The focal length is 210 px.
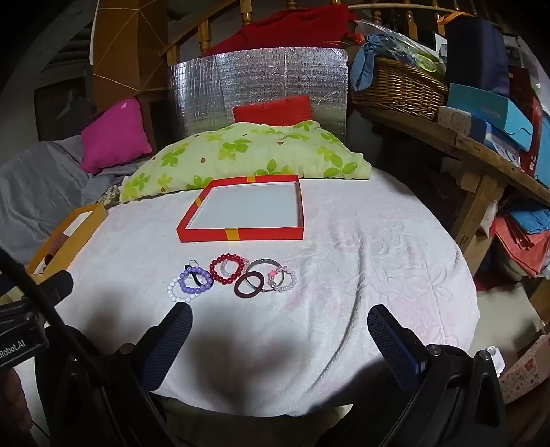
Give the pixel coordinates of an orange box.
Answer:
(74, 237)

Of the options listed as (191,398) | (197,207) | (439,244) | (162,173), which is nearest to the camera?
(191,398)

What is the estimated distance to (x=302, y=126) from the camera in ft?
2.643

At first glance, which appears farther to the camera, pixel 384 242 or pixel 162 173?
pixel 162 173

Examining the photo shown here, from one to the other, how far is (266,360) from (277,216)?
0.311 meters

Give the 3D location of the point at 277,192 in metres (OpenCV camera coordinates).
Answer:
(-0.003, -0.136, 0.564)

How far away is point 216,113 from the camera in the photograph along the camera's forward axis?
1.013 metres

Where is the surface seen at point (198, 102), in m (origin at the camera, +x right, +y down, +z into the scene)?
(-0.458, -0.802, 0.956)

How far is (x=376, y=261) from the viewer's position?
0.360 m

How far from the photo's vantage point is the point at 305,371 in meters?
0.238

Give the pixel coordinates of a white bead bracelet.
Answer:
[173,287]

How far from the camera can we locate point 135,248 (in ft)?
1.379

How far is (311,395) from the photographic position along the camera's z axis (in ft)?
0.746

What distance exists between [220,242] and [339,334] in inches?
11.15

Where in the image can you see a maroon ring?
(249, 284)

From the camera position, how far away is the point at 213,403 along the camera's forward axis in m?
0.222

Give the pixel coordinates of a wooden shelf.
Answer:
(481, 151)

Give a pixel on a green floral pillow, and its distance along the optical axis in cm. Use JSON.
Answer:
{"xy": [240, 154], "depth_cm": 61.7}

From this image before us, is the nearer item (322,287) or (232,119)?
(322,287)

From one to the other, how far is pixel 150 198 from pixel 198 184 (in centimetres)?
19.3

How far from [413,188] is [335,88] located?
2.158ft

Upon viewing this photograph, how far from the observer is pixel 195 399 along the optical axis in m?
0.224

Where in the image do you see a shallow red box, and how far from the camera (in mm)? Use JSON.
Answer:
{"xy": [240, 235], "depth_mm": 406}
